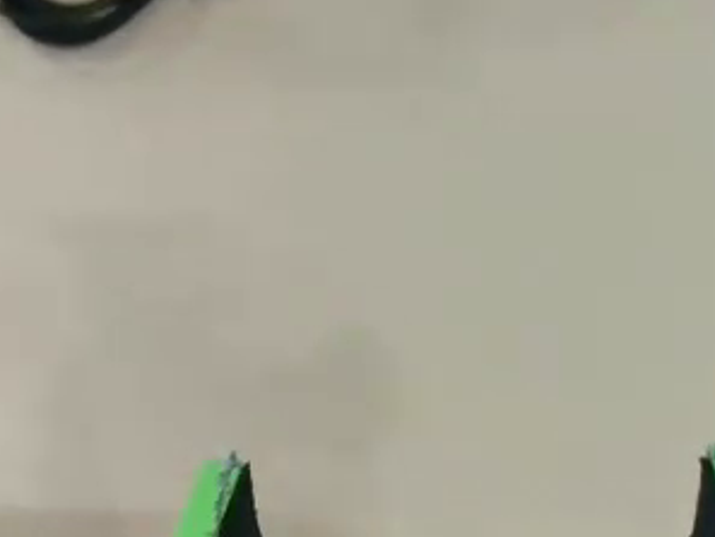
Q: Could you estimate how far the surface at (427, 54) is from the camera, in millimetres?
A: 395 mm.
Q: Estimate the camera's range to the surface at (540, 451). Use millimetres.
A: It's about 374 mm away.
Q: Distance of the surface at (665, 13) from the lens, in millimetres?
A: Maybe 375 mm.
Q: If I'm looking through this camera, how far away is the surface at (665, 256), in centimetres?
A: 36.8 cm from the camera.
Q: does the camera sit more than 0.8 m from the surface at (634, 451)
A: No.
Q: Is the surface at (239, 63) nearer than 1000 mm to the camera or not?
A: Yes.
